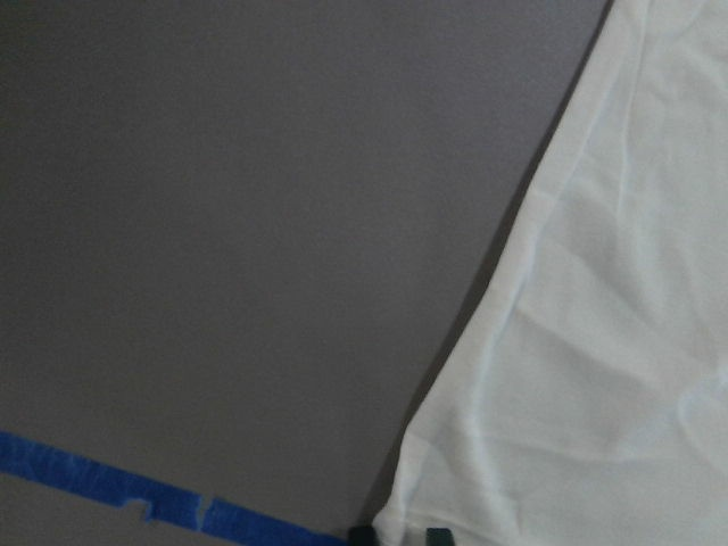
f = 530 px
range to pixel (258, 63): 0.14 m
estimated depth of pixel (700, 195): 0.16 m
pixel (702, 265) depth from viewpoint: 0.17 m
